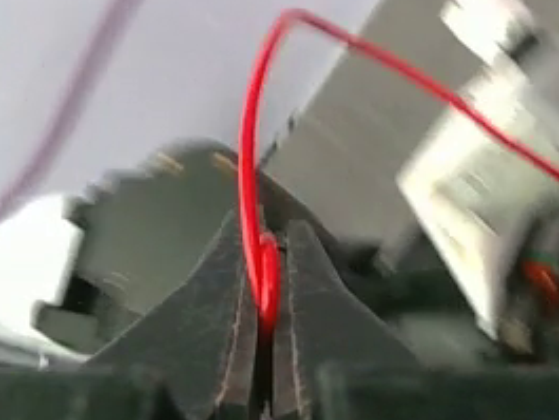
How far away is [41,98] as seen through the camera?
75.3cm

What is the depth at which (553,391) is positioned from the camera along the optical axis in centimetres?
3.5

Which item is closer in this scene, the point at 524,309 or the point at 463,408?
the point at 463,408

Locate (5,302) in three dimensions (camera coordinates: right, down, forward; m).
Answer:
(-0.113, 0.038, 0.345)

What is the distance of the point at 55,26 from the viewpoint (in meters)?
0.72

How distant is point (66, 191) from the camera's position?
2.669 feet

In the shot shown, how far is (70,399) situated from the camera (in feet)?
0.13

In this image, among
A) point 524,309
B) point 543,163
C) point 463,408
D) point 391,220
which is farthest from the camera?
point 391,220

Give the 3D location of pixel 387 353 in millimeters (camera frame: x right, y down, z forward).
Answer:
(11, 15, 87)

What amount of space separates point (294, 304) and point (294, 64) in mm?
745

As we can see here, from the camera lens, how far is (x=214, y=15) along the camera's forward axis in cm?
77.1

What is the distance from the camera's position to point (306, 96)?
81.2 cm

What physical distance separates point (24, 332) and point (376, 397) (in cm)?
32.9

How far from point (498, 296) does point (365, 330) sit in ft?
0.48

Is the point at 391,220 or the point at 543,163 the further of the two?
the point at 391,220

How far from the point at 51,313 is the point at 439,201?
7.22 inches

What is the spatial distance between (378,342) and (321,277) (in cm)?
2.2

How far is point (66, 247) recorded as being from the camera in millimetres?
344

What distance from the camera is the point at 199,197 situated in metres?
0.26

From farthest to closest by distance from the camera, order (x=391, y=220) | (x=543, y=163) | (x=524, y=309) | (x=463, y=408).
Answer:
(x=391, y=220)
(x=524, y=309)
(x=543, y=163)
(x=463, y=408)

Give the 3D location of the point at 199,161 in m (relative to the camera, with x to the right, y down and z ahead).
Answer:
(-0.025, -0.015, 0.257)
